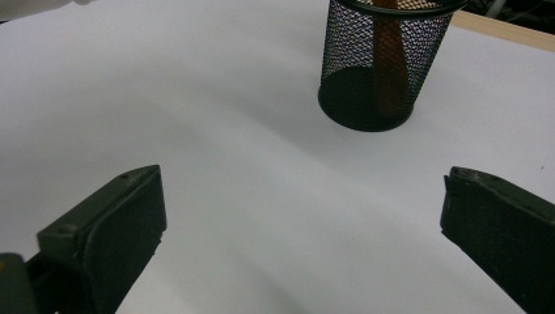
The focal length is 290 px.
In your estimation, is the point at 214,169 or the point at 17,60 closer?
the point at 214,169

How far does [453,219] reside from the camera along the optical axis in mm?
86

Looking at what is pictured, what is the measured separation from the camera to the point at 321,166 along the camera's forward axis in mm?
211

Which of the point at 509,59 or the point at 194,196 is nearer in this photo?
the point at 194,196

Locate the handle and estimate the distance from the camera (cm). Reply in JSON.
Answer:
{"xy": [390, 59], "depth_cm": 18.4}

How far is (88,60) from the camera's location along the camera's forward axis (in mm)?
310

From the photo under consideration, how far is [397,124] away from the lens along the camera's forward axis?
0.232m

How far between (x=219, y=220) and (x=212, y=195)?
20 mm

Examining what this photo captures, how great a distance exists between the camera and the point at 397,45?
174mm

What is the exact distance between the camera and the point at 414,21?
0.160m

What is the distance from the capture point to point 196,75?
286mm

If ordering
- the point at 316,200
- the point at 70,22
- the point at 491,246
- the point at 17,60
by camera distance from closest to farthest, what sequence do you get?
the point at 491,246, the point at 316,200, the point at 17,60, the point at 70,22

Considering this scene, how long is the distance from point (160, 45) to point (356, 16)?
0.801 feet

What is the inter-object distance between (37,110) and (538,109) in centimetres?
44.4

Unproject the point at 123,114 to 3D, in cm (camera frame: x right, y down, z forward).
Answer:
(-13.7, -3.8, 25.3)

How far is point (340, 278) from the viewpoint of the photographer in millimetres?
161

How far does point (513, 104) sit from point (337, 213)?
0.196m

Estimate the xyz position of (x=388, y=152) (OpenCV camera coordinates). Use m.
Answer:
(0.085, -0.003, 0.217)
